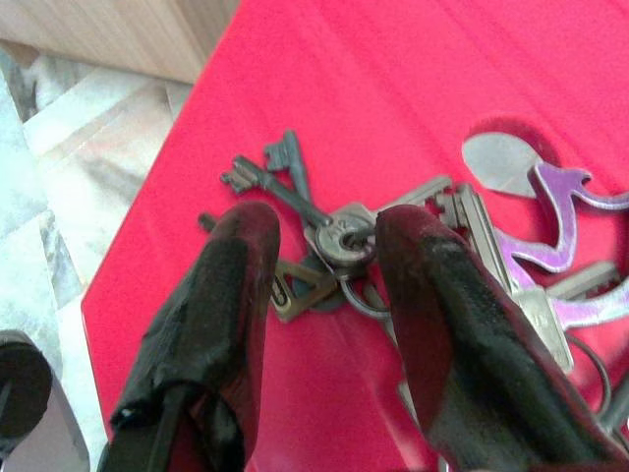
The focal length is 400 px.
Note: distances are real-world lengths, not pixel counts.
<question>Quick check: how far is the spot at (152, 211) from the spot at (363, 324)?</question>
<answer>9.0 centimeters</answer>
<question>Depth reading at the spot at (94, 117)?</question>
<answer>80.3 centimeters</answer>
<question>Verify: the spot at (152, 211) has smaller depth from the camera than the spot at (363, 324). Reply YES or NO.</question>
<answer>NO</answer>
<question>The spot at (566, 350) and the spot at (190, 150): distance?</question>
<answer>14.1 centimeters</answer>
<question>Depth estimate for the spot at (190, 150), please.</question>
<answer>16.0 centimeters</answer>
